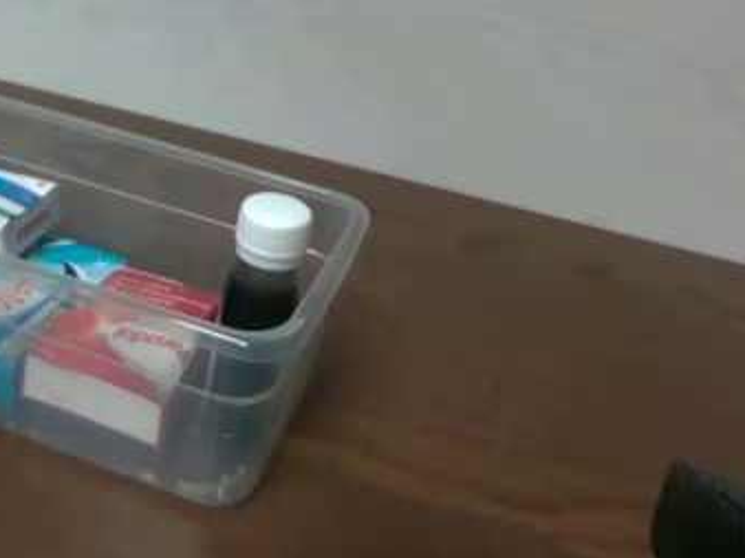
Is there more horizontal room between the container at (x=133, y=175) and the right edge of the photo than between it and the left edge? yes
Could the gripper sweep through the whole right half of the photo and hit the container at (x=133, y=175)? no
